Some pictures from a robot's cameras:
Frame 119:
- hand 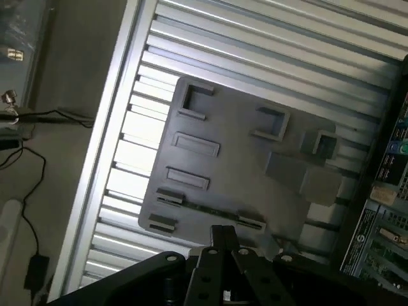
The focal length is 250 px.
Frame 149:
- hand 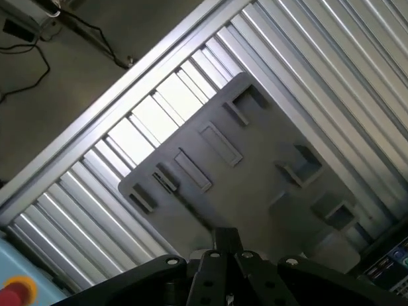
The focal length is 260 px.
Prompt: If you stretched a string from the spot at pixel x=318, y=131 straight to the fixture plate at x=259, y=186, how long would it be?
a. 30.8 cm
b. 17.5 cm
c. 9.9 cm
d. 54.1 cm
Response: c.

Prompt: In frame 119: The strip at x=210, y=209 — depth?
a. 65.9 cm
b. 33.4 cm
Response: b.

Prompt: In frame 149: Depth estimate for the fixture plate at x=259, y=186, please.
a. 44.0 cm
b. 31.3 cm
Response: b.

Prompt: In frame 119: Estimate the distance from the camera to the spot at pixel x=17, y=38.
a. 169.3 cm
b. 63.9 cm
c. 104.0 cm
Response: c.

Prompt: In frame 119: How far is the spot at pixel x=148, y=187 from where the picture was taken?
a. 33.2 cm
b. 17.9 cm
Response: a.

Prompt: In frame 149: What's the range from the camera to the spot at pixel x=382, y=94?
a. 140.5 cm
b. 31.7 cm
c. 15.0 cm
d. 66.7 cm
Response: b.

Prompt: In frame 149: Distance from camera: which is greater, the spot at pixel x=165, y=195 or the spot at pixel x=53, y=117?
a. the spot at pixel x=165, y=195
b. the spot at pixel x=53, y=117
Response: b.

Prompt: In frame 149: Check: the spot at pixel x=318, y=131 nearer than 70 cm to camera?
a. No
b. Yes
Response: b.

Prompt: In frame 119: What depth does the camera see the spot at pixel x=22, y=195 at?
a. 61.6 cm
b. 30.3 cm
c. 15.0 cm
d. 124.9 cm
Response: d.

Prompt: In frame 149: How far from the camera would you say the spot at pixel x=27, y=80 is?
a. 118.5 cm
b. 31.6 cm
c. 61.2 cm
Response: a.

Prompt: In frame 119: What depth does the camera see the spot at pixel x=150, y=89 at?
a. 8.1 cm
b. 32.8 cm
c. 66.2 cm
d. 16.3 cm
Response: b.

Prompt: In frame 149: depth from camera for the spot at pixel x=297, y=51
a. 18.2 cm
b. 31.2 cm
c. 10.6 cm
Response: b.

